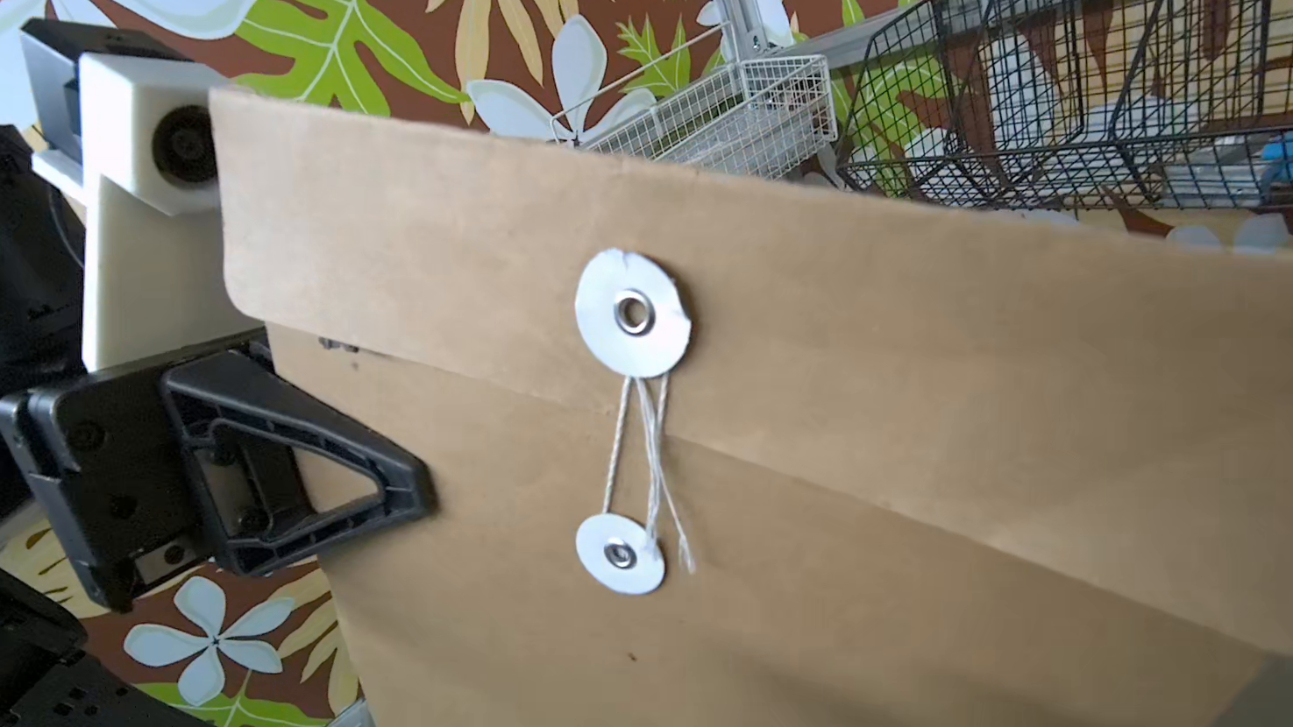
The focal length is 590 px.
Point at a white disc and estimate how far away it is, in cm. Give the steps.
Position in the image: (620, 558)
Edge pixels: (586, 519), (654, 588)
Size in pixels = √((654 - 586)² + (588 - 519)²) = 97 px
Physical size ≈ 2.2 cm
Distance = focal length · physical size / size in pixels = 590 · 2.2 / 97 = 13.4 cm
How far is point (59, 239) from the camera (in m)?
0.203
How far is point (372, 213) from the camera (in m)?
0.131
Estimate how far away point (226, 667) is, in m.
0.670
